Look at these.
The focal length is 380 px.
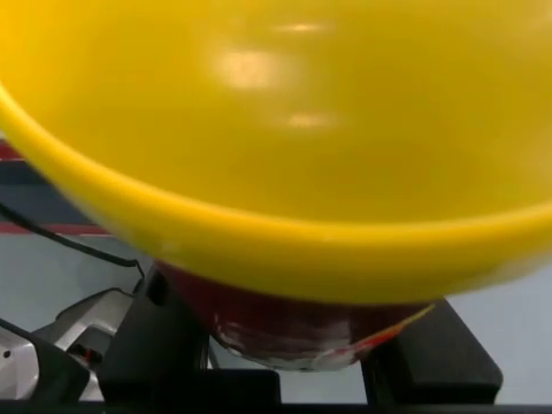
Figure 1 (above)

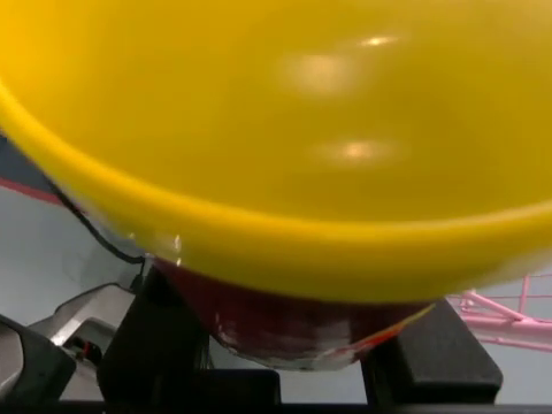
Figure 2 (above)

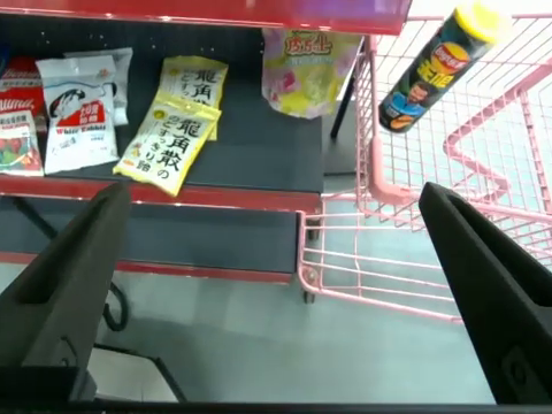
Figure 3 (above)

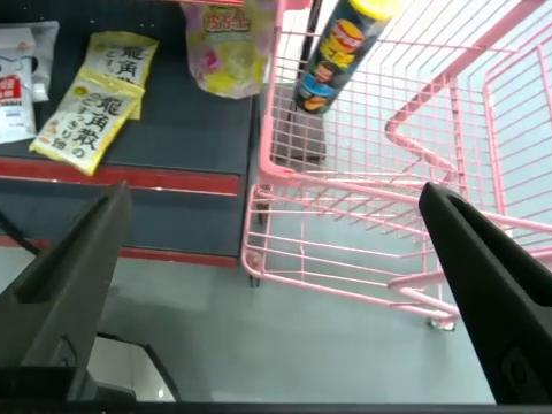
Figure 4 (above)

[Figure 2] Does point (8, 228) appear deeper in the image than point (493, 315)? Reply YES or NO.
YES.
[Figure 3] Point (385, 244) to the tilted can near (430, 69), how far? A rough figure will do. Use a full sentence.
Between point (385, 244) and the tilted can near (430, 69), the distance is 750 mm.
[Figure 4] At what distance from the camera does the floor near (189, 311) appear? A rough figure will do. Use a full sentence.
The distance from the camera to the floor near (189, 311) is 1057 mm.
